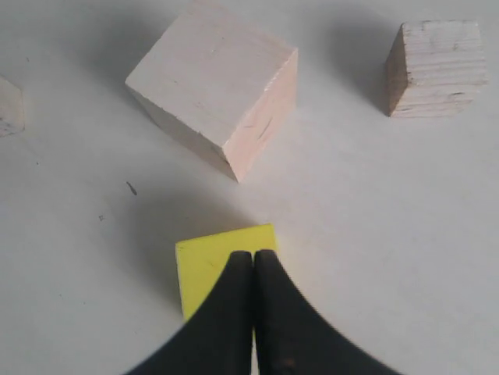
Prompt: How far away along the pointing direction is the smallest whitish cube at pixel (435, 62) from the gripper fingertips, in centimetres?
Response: 16.6 centimetres

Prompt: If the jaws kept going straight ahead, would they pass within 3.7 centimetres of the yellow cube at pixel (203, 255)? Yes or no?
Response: no

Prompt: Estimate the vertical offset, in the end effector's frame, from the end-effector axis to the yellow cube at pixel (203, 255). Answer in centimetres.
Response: 5.1 centimetres down

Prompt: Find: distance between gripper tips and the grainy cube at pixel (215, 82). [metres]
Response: 0.148 metres

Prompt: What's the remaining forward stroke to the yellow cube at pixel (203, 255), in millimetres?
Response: 93 millimetres

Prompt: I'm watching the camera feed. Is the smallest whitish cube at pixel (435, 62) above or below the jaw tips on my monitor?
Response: above

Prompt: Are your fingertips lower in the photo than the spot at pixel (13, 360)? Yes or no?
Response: no

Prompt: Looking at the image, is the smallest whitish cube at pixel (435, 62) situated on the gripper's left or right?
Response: right

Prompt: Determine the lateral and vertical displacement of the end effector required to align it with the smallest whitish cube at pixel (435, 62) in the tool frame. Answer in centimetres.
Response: 12.5 centimetres right, then 5.2 centimetres up

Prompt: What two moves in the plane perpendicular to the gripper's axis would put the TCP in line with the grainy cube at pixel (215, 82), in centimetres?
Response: 2.0 centimetres left, then 4.3 centimetres up

